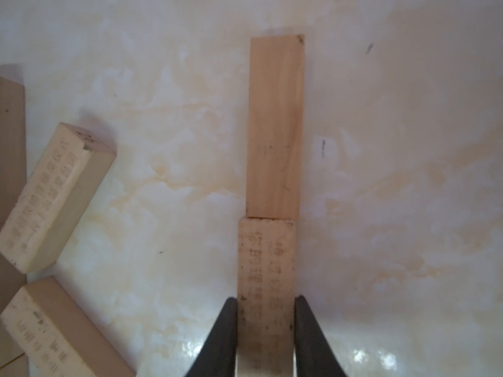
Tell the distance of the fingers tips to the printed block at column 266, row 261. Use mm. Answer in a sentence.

From the fingertips, the distance to the printed block at column 266, row 261 comes to 23 mm.

